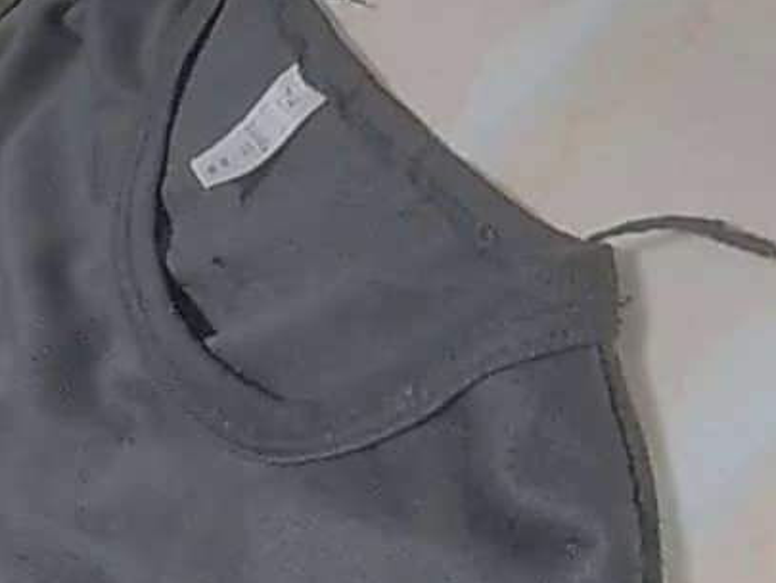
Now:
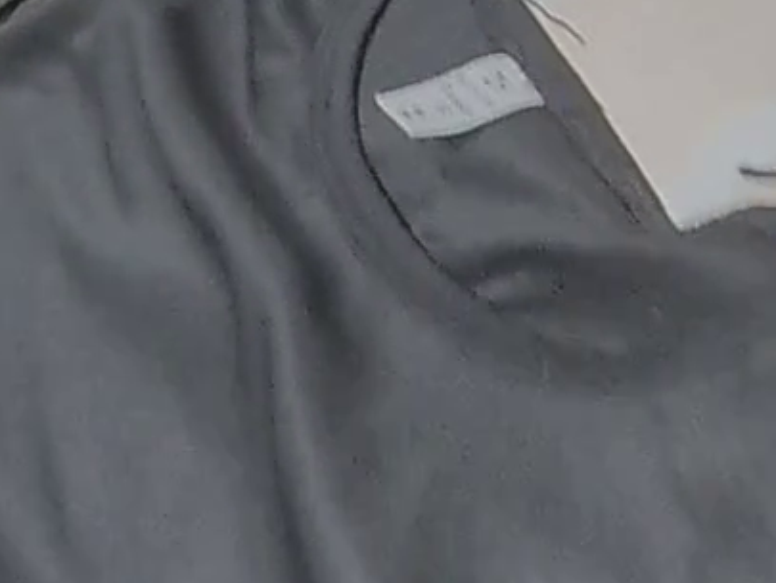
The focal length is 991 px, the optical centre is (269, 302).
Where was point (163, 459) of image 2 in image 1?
[21, 523]
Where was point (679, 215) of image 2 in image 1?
[467, 161]
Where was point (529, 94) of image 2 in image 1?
[314, 99]
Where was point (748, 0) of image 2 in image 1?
out of view
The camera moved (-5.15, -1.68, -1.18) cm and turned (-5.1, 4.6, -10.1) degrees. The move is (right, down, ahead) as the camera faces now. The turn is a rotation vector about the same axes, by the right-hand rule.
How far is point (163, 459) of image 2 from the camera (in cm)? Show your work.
Same point in image 1: (21, 523)
Lens distortion: small
With the camera's turn undone = (21, 523) rotated by (5.1, -4.6, 10.1) degrees = (-89, 383)
Disparity in x = -89 - 163 = -252 px
Pixels from centre = -89 - 269 = -358 px
Depth = (focal length * move right - pixels from centre * move ahead) / disparity = (991 * (-5.15) - (-358) * (-1.18)) / (-252) = (-5103.65 - 422.44) / (-252) = -5526.09 / (-252) = 21.9 cm
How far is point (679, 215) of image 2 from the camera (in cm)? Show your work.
Same point in image 1: (467, 161)
Lens distortion: too large to triangulate
Depth ~ 17.3 cm
